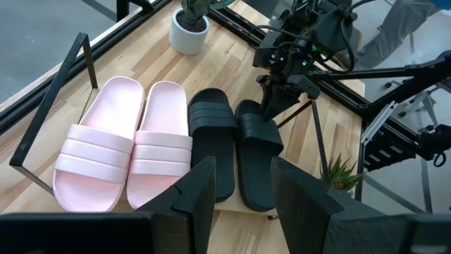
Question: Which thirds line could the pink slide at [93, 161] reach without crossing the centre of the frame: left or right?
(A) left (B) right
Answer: (A)

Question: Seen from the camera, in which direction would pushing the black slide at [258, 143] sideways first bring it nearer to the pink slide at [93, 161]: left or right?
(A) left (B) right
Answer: (A)

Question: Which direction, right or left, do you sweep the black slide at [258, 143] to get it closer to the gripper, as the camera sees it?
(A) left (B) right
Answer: (A)

